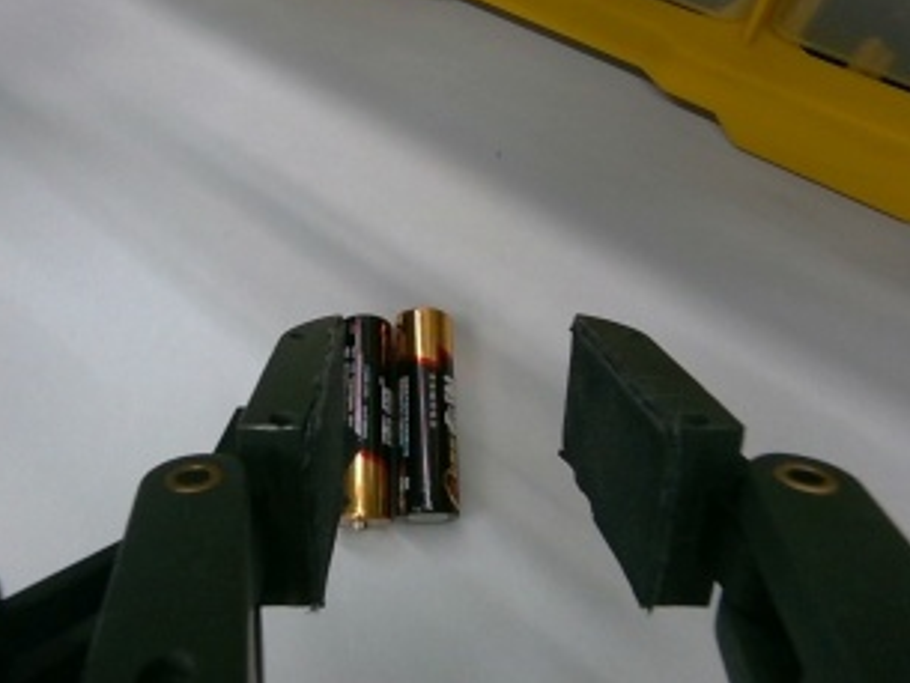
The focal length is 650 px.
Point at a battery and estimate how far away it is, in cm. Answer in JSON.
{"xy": [428, 335], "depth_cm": 15.9}
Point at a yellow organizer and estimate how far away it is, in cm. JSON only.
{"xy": [857, 70], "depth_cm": 16.2}
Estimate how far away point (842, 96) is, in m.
0.16
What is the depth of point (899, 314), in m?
0.16
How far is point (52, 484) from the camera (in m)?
0.16
